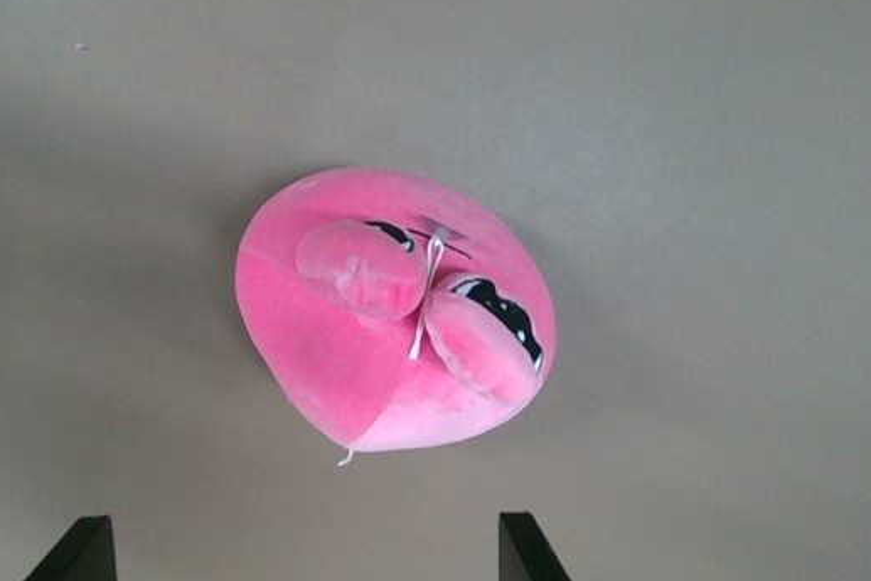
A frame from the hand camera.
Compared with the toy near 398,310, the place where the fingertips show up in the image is lower.
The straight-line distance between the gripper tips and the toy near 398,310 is 106 mm.
